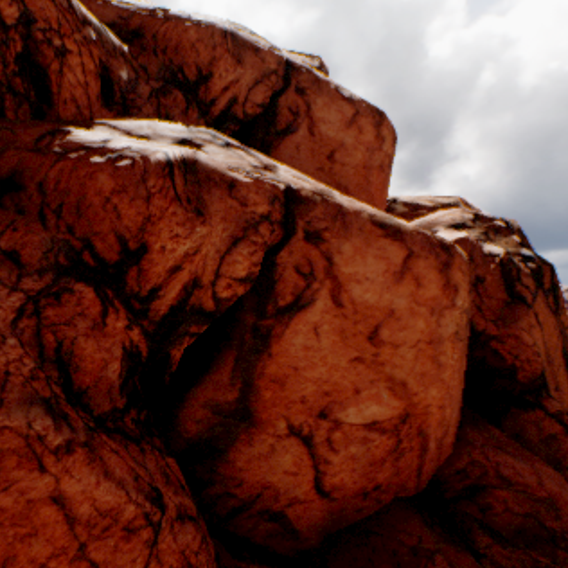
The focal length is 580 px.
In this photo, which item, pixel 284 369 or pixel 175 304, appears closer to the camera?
pixel 175 304

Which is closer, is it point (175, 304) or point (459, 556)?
point (175, 304)

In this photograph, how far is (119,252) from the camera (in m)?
13.8

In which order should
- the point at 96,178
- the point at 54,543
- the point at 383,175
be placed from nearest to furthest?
the point at 54,543, the point at 96,178, the point at 383,175

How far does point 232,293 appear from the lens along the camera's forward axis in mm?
15573

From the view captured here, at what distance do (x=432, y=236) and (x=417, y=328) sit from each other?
348 centimetres

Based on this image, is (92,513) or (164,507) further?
(164,507)

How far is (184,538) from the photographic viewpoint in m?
11.8

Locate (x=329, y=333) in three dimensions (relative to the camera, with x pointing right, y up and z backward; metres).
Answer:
(1.30, -1.55, -17.91)

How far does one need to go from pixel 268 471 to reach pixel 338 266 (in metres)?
6.57

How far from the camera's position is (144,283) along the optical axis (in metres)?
14.0

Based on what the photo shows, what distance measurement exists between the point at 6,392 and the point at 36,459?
1.44m

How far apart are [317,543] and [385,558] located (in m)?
2.23

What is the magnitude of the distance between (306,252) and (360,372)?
4044mm

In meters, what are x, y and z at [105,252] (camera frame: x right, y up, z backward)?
(-4.36, 0.77, -13.72)

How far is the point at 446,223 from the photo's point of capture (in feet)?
107

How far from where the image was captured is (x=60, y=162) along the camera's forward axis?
46.1 feet

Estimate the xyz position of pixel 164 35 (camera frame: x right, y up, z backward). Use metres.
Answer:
(-5.58, 11.05, -27.42)

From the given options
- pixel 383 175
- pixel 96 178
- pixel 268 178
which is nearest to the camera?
pixel 96 178

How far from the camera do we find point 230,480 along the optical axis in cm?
1631

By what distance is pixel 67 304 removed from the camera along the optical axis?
12907 mm

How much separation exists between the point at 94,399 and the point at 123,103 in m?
15.0

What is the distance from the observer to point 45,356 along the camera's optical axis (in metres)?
11.8
